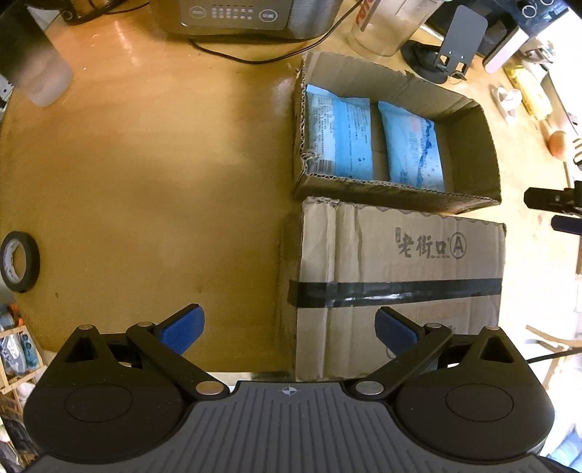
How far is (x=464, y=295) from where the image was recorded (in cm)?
20.0

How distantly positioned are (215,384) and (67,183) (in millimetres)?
299

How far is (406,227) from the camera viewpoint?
0.624ft

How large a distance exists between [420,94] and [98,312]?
42.4 cm

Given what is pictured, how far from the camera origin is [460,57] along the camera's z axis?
9.67 inches

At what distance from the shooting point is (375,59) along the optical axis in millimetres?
286

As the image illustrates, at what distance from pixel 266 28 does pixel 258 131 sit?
0.382 feet

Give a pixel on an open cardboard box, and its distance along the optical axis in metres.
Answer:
(469, 145), 0.259 metres

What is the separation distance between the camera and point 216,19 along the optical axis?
191mm

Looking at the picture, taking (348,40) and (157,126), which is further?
(348,40)

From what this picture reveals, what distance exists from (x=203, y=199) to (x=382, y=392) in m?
0.23

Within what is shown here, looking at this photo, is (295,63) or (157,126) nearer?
(157,126)

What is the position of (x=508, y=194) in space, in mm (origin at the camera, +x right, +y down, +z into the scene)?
(357, -84, 326)

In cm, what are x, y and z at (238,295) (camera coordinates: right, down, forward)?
(-4.8, 4.8, 25.2)

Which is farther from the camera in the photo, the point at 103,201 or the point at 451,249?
the point at 103,201

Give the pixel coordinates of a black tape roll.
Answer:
(18, 262)

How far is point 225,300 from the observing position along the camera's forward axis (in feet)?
0.82

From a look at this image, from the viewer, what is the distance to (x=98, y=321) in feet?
0.74

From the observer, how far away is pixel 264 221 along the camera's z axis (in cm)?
25.9
